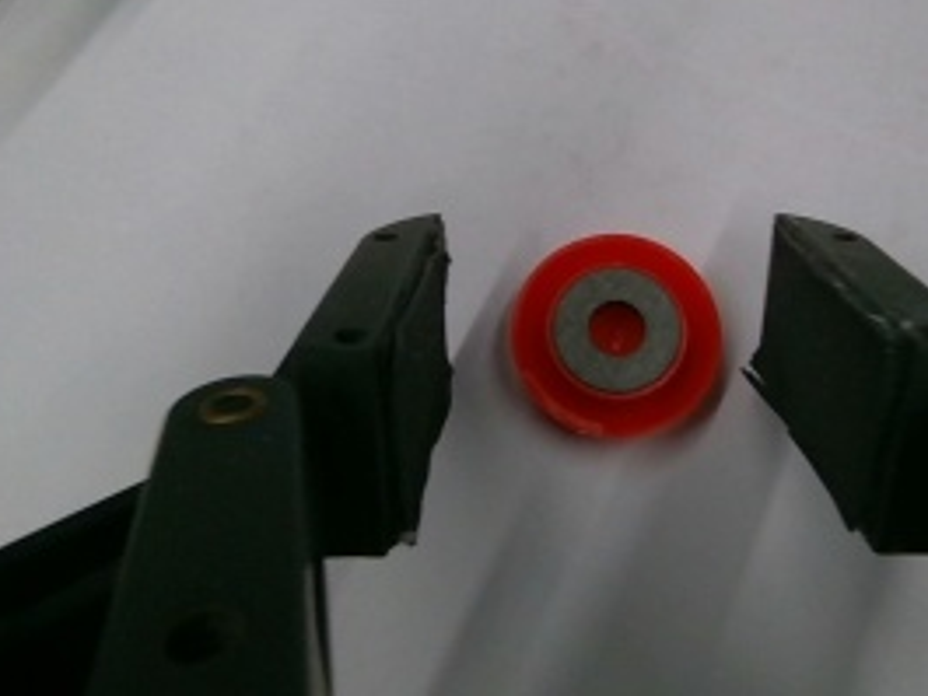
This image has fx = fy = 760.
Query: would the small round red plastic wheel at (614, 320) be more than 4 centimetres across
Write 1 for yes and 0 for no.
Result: 0
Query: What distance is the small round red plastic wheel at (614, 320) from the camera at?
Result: 10.7 centimetres
